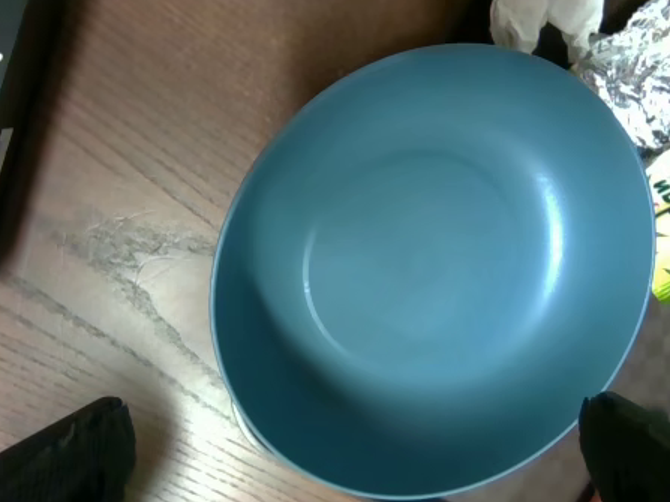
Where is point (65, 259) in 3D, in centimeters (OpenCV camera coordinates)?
(-13.2, 0.4, 24.2)

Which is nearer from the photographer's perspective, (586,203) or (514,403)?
(586,203)

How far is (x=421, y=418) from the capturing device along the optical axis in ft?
0.844

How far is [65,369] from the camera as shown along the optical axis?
254 mm

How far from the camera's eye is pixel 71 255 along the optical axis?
24.2 cm

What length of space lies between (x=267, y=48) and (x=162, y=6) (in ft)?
0.163

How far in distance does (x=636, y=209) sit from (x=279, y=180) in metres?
0.163

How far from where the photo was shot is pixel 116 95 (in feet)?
0.750

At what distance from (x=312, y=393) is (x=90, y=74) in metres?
0.183

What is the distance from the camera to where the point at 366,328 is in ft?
0.839

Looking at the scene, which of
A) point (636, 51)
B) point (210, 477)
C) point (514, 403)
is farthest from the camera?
point (210, 477)

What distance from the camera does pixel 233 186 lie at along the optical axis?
0.244 metres

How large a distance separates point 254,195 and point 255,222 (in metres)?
0.020

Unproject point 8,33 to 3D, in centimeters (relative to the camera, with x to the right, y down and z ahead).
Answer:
(-14.2, -9.5, 21.5)

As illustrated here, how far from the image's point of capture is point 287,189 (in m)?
0.215

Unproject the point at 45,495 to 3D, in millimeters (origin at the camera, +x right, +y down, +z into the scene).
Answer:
(-42, 36, 72)

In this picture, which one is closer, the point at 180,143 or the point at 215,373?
the point at 180,143

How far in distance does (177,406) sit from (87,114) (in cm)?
15.4

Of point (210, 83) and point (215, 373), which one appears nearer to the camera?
point (210, 83)

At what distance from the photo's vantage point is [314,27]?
231 mm

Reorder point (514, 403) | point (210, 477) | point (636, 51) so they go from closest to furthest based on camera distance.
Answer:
1. point (636, 51)
2. point (514, 403)
3. point (210, 477)

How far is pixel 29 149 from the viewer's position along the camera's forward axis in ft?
0.755
